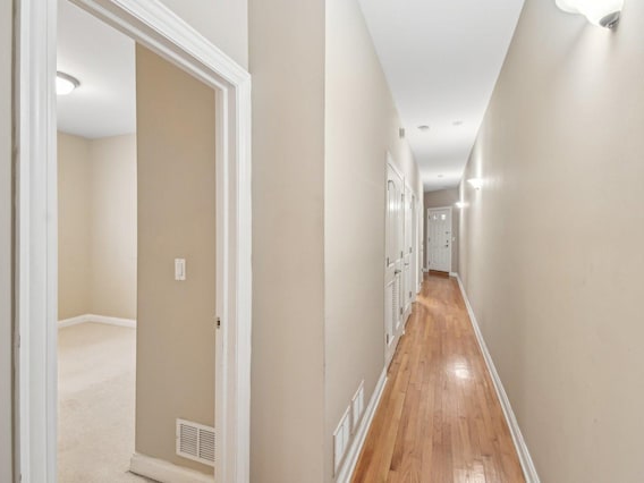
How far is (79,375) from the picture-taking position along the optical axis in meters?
3.26

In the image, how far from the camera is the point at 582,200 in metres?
1.25

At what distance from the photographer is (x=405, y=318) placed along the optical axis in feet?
15.9

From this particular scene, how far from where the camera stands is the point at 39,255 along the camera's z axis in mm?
778

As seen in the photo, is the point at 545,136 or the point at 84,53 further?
the point at 84,53

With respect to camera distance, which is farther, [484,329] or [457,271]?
[457,271]

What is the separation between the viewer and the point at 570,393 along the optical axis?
1326 millimetres

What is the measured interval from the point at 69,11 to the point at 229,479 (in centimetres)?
287

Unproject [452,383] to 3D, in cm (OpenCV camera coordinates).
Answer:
(115, 125, 304)

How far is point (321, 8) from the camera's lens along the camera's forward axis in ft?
5.02

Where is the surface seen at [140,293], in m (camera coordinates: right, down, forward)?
(-1.00, 0.28, 1.89)

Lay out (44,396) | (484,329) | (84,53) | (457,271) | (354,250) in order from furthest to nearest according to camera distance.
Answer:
(457,271) > (484,329) > (84,53) > (354,250) > (44,396)

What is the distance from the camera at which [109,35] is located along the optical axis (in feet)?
8.07

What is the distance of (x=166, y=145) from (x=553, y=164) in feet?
6.22

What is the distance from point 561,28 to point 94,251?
584 centimetres

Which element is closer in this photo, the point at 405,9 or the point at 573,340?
the point at 573,340

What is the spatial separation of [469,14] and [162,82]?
1.96 m

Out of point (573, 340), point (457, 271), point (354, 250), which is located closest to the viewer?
point (573, 340)

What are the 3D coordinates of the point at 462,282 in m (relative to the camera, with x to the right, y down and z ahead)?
(3.13, 0.93, 7.76)

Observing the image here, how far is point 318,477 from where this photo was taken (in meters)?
1.52

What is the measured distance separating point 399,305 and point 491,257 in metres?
1.28

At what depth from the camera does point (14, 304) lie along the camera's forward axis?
0.74 meters

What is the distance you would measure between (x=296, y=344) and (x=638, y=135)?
1.37 m
